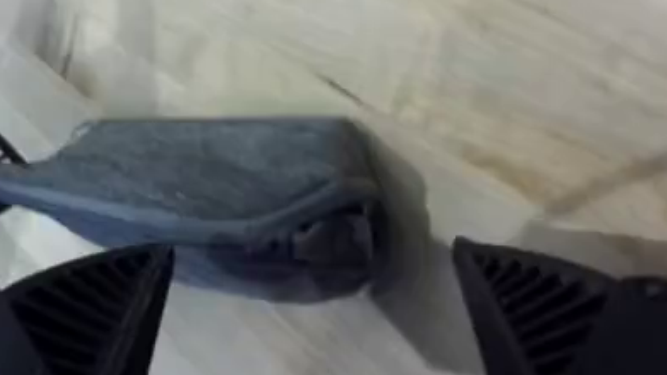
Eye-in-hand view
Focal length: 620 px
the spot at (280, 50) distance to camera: 0.306m.
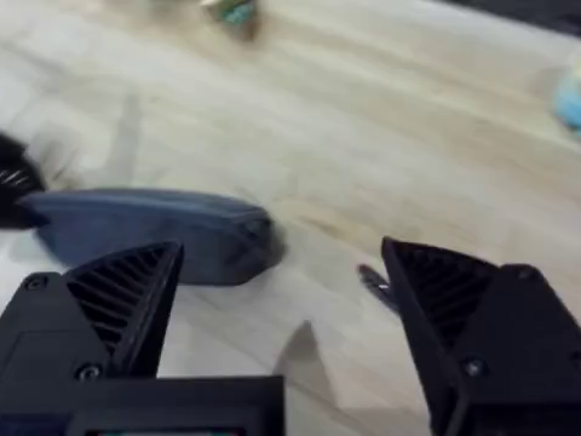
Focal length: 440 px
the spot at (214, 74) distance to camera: 0.523m.
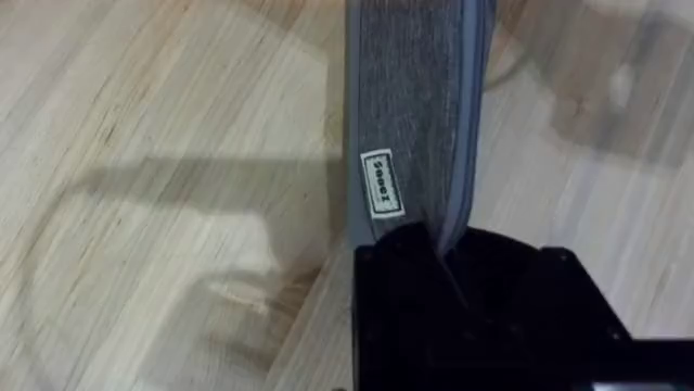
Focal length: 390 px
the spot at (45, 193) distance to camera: 0.216m.
